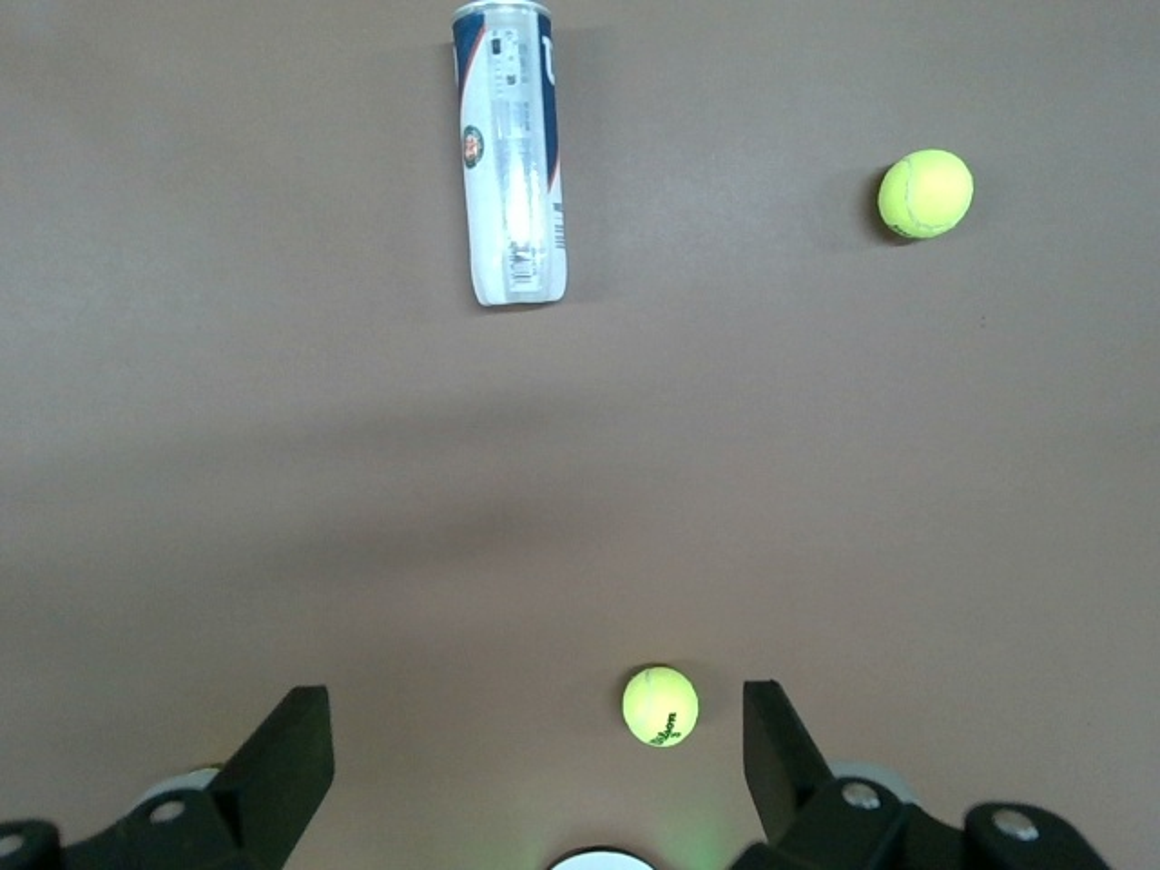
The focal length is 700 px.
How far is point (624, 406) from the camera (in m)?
0.613
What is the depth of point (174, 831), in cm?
9.8
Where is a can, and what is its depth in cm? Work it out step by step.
Location: (504, 73)
Opposite edges: (463, 155), (557, 148)
Apparent size = √((557 − 463)² + (155 − 148)²) = 94 px
True size ≈ 6.9 cm
Distance = focal length × true size / apparent size = 700 × 6.9 / 94 = 51.4 cm
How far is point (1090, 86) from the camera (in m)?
0.556
